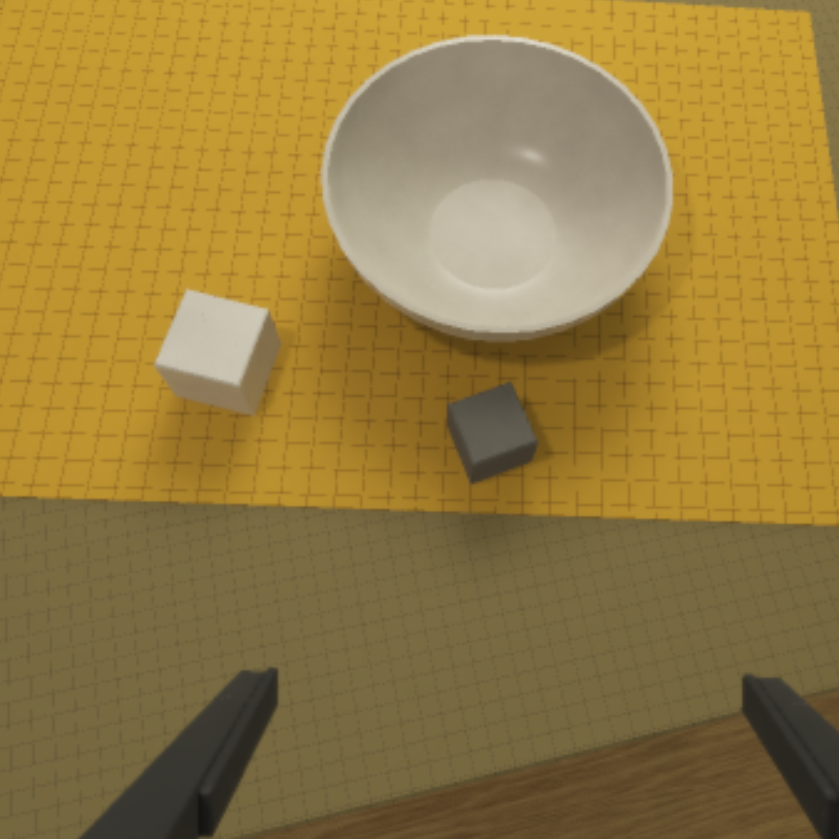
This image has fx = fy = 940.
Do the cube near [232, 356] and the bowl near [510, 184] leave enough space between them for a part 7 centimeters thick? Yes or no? No
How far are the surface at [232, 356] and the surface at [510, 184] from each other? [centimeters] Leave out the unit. 19
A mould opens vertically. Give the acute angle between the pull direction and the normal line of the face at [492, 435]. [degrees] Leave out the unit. 0
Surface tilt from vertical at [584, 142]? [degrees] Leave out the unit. 40
